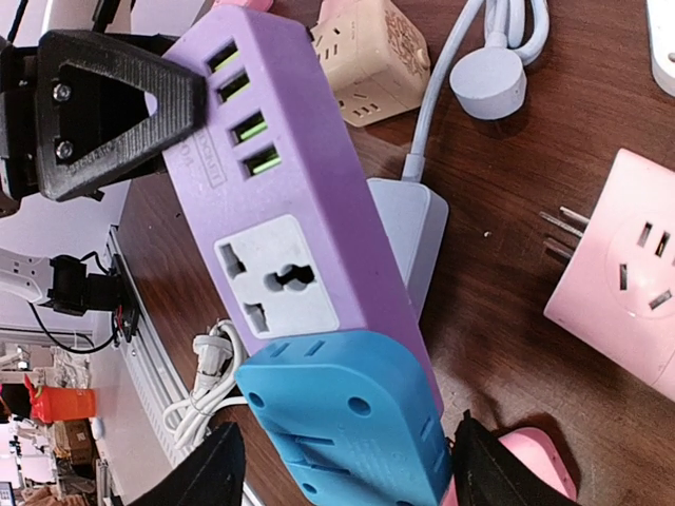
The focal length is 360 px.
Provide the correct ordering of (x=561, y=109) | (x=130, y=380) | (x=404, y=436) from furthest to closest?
(x=130, y=380) → (x=561, y=109) → (x=404, y=436)

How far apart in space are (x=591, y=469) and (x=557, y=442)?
23 mm

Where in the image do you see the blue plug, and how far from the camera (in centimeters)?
(343, 422), 8.1 centimeters

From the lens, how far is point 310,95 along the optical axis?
0.090m

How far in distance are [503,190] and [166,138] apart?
15.1cm

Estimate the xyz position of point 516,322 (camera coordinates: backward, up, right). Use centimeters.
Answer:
(-15.3, -3.4, 8.2)

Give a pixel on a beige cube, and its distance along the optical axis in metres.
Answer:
(374,53), 0.159 metres

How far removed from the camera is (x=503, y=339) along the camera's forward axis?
15.6 centimetres

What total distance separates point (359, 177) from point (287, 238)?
1.10 inches

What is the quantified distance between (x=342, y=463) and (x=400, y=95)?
0.583 ft

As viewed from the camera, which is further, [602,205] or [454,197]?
[454,197]

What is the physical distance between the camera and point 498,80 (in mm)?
136

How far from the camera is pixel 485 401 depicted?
0.513 feet

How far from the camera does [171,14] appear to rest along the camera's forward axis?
0.540 m

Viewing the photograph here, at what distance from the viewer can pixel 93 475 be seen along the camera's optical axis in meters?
2.188

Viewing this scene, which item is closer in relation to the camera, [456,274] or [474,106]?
[474,106]

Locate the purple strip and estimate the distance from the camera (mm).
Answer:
(285,179), 86 mm

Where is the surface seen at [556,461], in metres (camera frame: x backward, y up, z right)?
(-0.120, -0.093, 0.095)

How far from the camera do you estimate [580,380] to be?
0.128 meters

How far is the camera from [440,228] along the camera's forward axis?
0.177 metres
